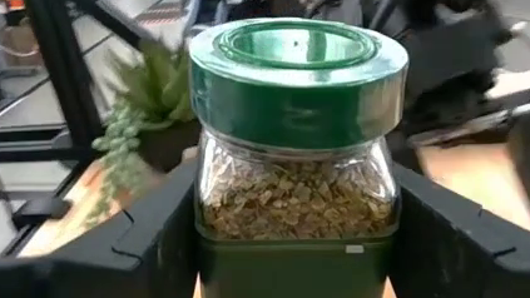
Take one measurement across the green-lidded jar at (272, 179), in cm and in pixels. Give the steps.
Physical span ≈ 3.9 cm
Edge pixels: (197, 179), (392, 179)
Apparent span = 392 − 197 = 195 px
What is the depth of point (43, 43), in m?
0.442
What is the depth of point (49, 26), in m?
0.433
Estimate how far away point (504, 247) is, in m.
0.062
